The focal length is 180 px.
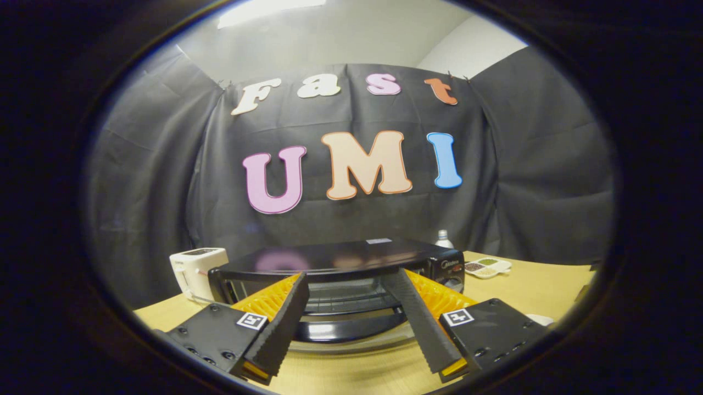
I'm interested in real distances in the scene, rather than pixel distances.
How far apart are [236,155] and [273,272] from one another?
0.76 metres

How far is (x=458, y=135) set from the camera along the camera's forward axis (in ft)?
2.48

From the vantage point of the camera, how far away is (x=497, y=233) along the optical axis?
741 mm

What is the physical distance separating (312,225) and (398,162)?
0.45m

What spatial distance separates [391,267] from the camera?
186 millimetres

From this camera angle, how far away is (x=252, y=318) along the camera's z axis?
60mm

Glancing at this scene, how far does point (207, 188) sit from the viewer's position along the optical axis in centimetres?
63.4

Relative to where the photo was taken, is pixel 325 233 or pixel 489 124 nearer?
pixel 325 233

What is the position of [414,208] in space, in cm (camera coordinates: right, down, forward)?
(23.8, 1.6, 69.8)

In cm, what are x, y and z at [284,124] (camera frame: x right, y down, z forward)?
(-32.2, -41.7, 69.6)

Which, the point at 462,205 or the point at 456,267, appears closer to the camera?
the point at 456,267

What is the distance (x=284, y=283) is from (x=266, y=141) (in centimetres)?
76.9

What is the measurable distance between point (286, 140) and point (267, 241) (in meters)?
0.49

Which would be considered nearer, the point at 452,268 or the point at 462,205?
the point at 452,268

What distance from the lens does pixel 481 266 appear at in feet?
1.50

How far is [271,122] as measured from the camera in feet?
2.28

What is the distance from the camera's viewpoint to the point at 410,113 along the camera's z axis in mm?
744

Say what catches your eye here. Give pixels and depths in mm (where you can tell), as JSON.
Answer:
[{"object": "wire rack", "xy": [352, 300]}, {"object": "bottle", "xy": [443, 238], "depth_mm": 455}, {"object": "wooden table", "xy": [539, 285]}, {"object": "black toaster oven", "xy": [340, 257]}, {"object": "small white divided dish", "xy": [489, 267], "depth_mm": 427}, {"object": "black handle bar", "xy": [352, 329]}]
